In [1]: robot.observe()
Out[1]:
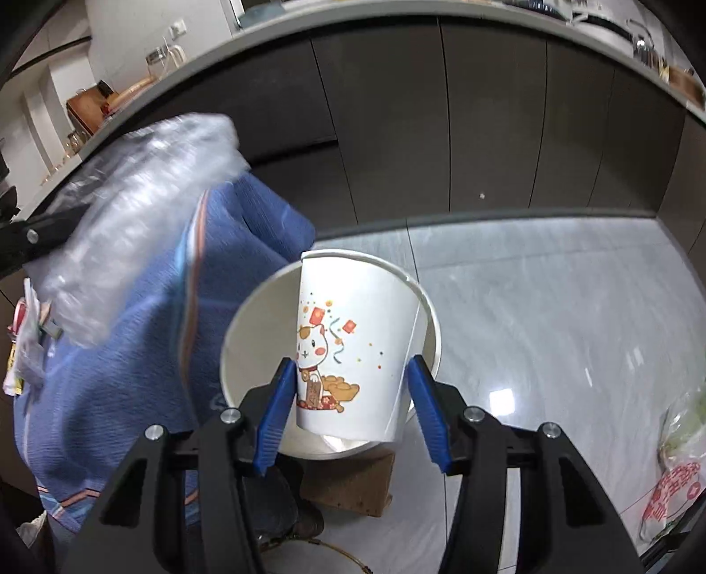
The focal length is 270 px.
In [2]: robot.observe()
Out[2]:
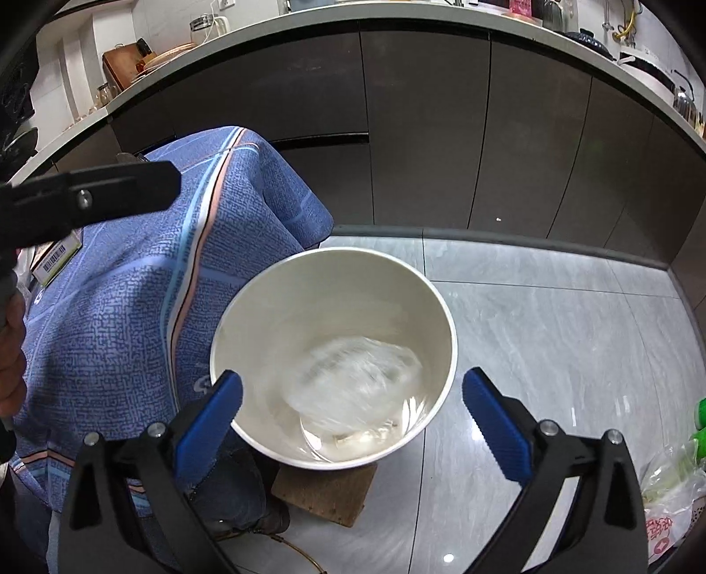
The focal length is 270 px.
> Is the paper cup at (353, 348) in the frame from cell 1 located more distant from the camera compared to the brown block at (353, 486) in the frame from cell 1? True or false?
false
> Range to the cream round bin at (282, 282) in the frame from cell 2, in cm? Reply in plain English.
Estimated at 26.4 cm.
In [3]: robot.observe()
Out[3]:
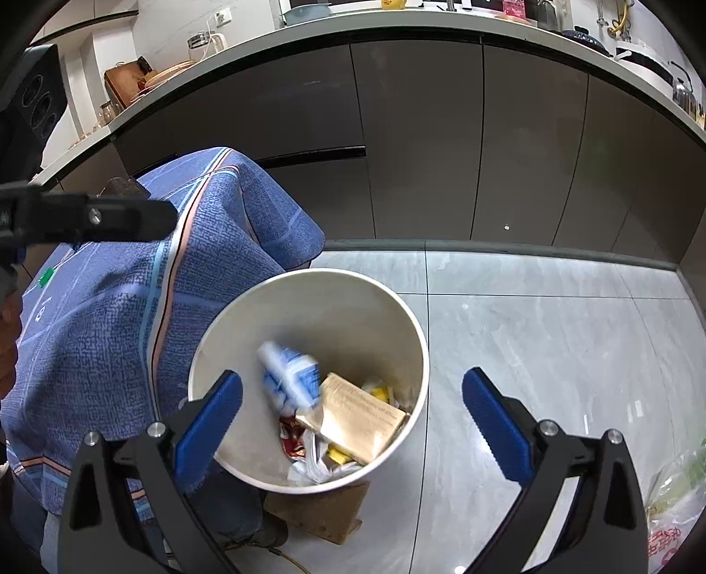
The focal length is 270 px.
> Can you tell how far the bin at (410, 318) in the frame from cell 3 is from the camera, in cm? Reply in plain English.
Close to 20.6 cm.
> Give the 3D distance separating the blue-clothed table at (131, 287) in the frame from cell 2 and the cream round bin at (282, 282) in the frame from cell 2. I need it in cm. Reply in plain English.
Estimated: 15.4 cm.
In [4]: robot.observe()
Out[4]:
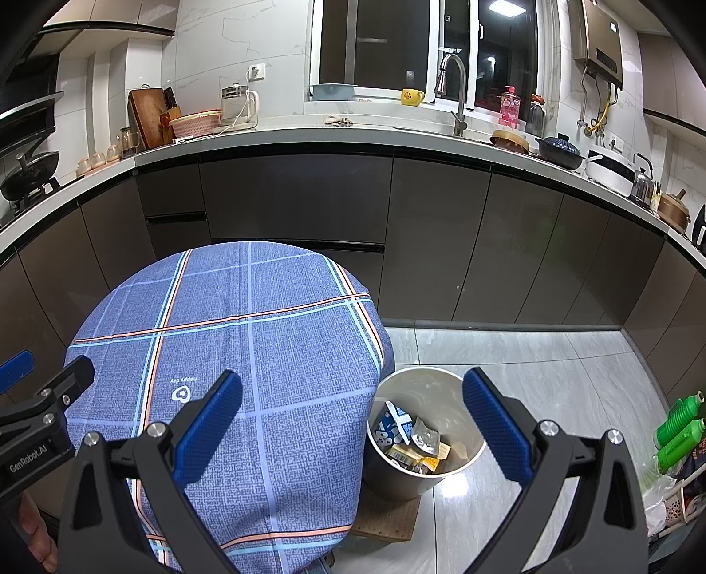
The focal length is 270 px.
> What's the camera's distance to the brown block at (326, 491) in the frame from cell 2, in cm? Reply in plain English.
The brown block at (326, 491) in the frame from cell 2 sits about 31.1 cm away.
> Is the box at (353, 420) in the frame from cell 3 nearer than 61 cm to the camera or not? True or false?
true
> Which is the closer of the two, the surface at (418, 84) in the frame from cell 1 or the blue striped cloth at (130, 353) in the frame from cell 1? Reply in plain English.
That would be the blue striped cloth at (130, 353) in the frame from cell 1.
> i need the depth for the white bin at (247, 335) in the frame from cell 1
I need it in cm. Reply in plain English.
Looks like 25.9 cm.
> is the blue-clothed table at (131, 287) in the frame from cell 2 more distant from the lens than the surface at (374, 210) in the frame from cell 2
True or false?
false
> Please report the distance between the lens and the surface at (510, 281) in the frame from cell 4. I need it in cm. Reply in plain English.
Somewhere near 99.6 cm.
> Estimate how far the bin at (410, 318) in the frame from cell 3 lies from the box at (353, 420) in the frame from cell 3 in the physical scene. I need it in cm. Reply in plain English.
It's about 14.8 cm.
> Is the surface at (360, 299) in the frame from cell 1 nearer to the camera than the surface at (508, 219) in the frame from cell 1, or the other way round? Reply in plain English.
The surface at (360, 299) in the frame from cell 1 sits closer.
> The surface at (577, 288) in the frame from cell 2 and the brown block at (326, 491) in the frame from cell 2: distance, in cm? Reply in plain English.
Straight line: 99.8 cm.
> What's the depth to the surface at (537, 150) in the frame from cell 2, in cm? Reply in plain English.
Roughly 60.2 cm from the viewpoint.
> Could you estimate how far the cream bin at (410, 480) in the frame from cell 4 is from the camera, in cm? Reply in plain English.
It's roughly 30.2 cm from the lens.
